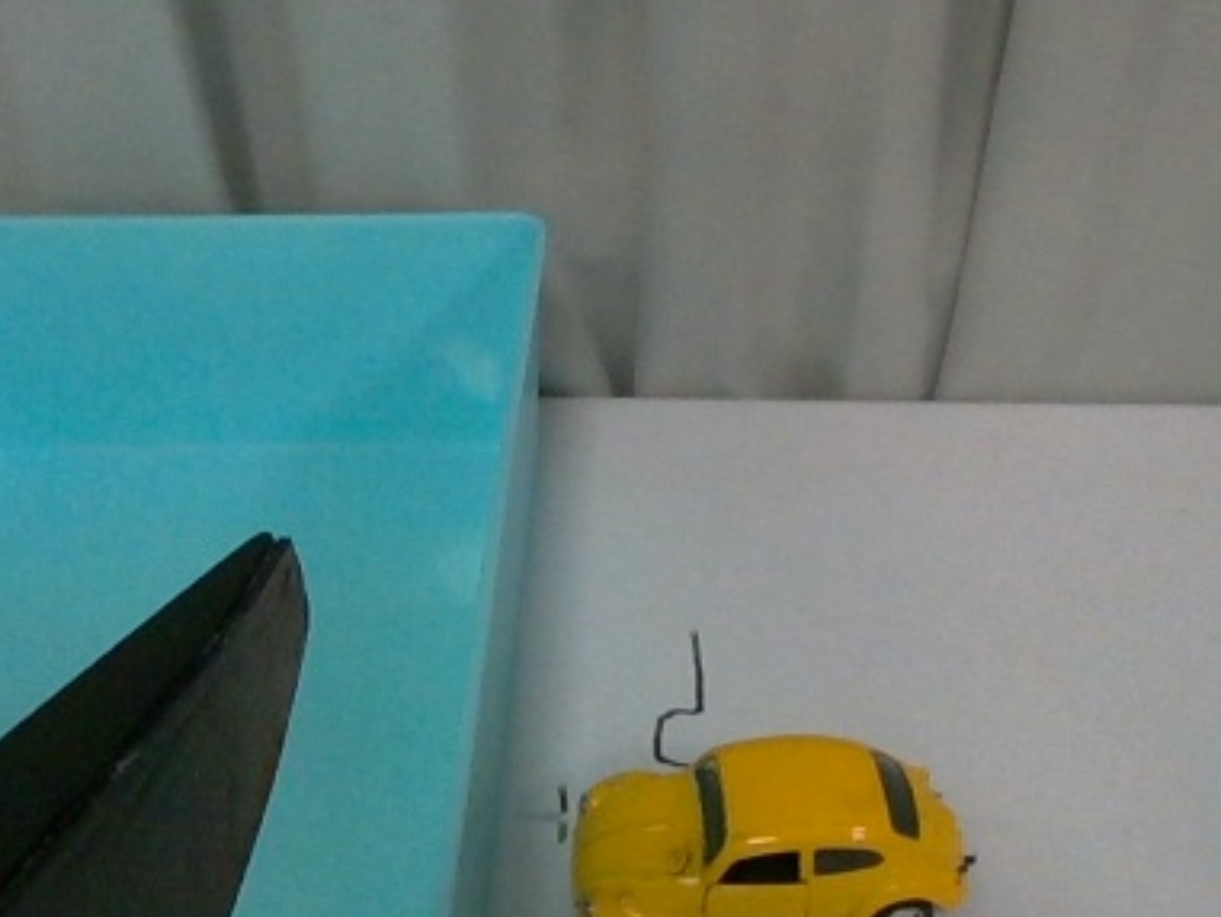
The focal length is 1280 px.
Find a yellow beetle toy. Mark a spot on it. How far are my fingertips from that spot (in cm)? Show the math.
Where the fingertips would meet: at (796, 545), depth ≈ 10.2 cm
Yellow beetle toy: at (770, 848), depth ≈ 32.3 cm
Ahead = object depth − fingertip depth = 32.3 − 10.2 = 22.1 cm
Right of the fingertips ≈ 1.3 cm
Down from the fingertips ≈ 12.4 cm
Distance = √(ahead² + right² + down²) = √(22.1² + 1.3² + 12.4²) = 25.4 cm
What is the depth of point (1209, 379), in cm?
54.7
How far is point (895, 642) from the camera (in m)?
0.439
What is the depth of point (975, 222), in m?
0.495
